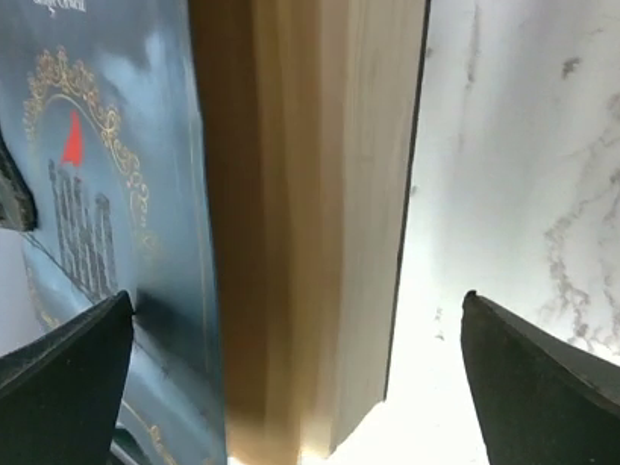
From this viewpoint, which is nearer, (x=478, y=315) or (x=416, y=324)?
(x=478, y=315)

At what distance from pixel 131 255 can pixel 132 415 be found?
0.177ft

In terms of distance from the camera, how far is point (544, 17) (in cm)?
28.3

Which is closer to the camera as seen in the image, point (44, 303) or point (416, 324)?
point (44, 303)

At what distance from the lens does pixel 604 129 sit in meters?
0.26

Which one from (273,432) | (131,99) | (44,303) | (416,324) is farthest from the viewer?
(416,324)

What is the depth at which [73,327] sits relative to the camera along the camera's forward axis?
0.12 meters

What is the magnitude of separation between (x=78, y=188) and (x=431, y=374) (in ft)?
0.72

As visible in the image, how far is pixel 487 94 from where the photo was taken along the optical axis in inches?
11.97

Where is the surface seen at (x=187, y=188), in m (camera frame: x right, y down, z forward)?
(-0.025, -0.009, 0.121)

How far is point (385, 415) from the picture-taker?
0.34m

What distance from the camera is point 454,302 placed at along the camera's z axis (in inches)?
12.24

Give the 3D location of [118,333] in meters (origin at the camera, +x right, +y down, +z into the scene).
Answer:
(-0.045, 0.024, 0.138)

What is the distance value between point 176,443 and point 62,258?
0.07m

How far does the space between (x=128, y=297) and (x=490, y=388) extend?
0.291 ft

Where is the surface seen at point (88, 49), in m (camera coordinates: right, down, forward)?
(-0.052, -0.043, 0.138)

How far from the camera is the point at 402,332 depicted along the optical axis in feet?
1.10

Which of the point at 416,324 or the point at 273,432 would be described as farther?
the point at 416,324

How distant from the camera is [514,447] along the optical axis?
115mm

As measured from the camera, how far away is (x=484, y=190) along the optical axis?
0.991 ft

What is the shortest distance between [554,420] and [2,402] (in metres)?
0.09

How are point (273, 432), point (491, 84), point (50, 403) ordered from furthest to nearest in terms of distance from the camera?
point (491, 84) → point (273, 432) → point (50, 403)

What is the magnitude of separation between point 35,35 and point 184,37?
0.08 m
